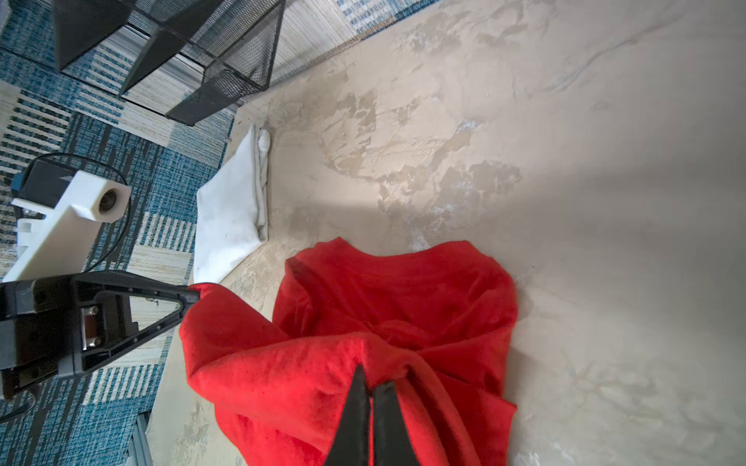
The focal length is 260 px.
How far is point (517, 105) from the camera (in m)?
0.20
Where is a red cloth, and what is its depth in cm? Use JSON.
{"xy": [415, 316], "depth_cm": 20.3}
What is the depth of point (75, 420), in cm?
53.4
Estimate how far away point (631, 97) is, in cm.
15.3
